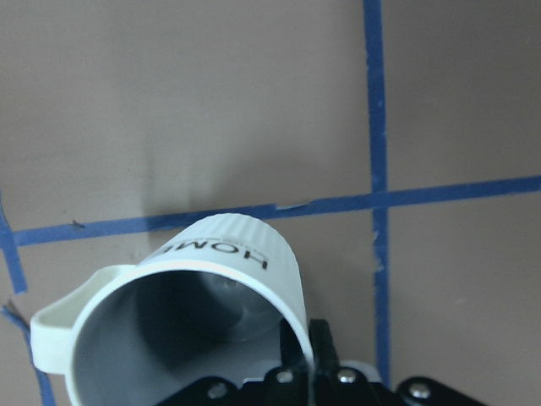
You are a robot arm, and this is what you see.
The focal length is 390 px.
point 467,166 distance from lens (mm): 235
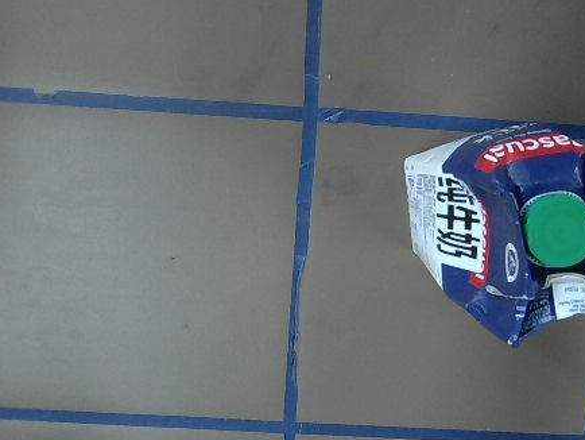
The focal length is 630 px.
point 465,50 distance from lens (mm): 428
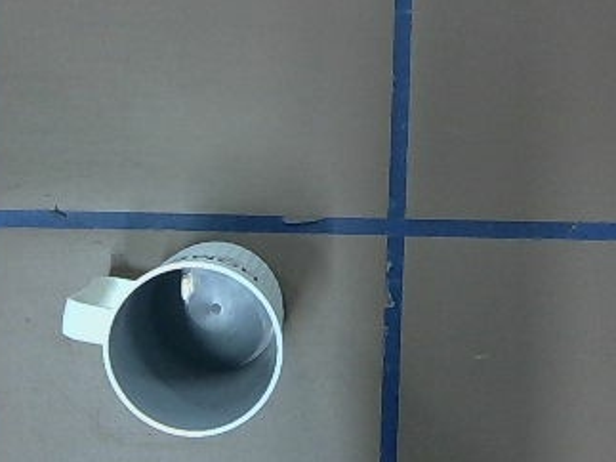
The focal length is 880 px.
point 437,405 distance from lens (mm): 509
